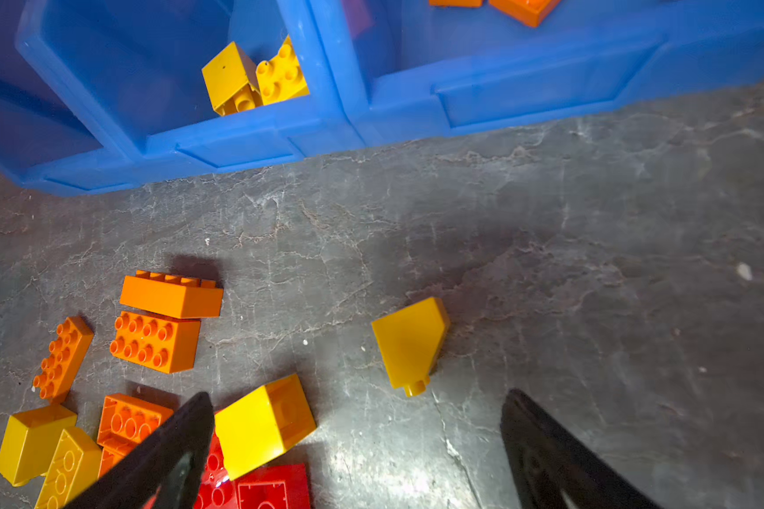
Hand frame: the yellow cube at pixel 265,424's up/down offset from the tool axis? I need it in metres. 0.059 m down
remaining gripper advance to the yellow cube at pixel 265,424? I need it in metres. 0.035 m
Is the yellow sloped brick at pixel 412,342 within a radius of 0.03 m around the gripper fingertips? Answer yes or no. No
How far do I need to slide sideways to line up with the yellow cube at pixel 265,424? I need it in metres. 0.044 m to the left
